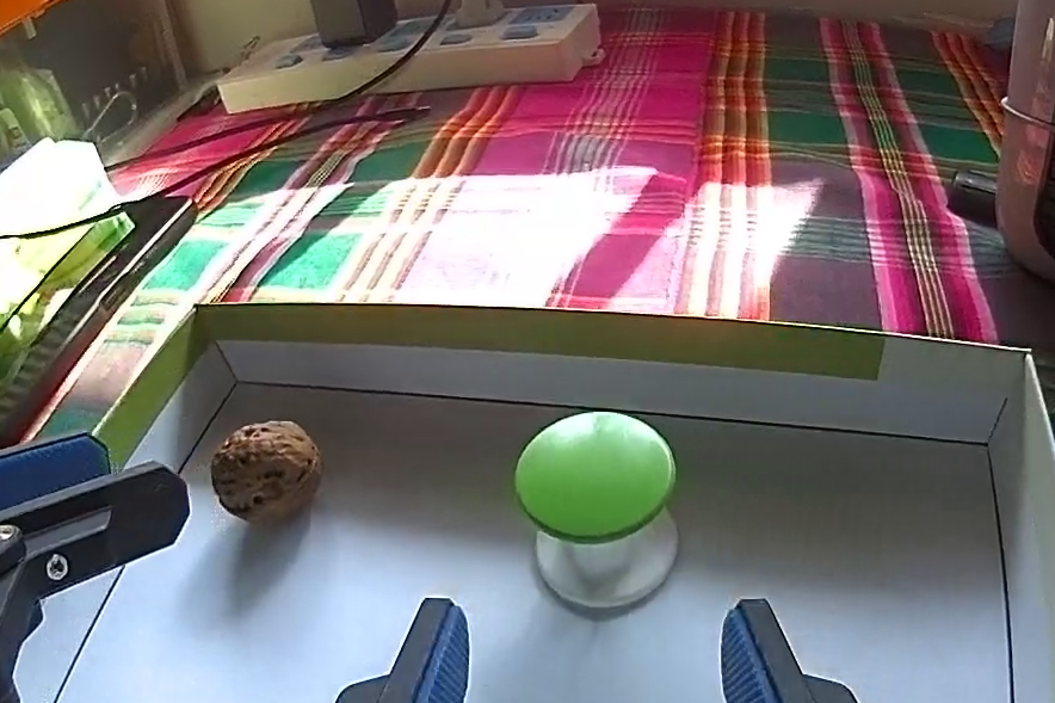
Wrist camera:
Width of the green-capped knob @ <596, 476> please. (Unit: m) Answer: 0.033 meters
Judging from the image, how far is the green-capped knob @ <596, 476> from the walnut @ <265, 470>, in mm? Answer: 86 millimeters
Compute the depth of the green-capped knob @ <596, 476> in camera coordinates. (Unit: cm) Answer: 15.1 centimeters
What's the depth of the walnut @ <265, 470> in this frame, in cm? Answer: 17.4 centimeters
